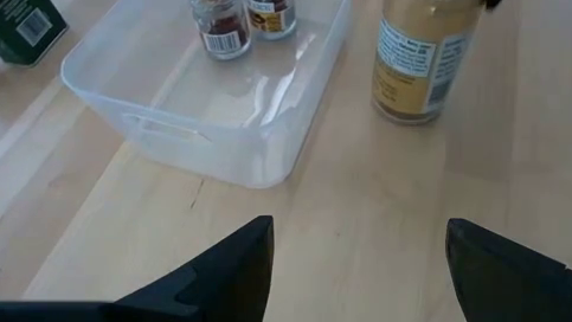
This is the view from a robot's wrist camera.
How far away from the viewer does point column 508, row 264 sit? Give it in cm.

7.1cm, roughly.

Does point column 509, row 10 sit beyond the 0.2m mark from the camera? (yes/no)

yes

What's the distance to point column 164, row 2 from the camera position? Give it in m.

I'd estimate 0.356m.

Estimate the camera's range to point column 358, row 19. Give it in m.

About 0.356m from the camera.

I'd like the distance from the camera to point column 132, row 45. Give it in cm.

Depth: 33.3cm.

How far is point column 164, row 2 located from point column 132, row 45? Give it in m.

I get 0.055m.

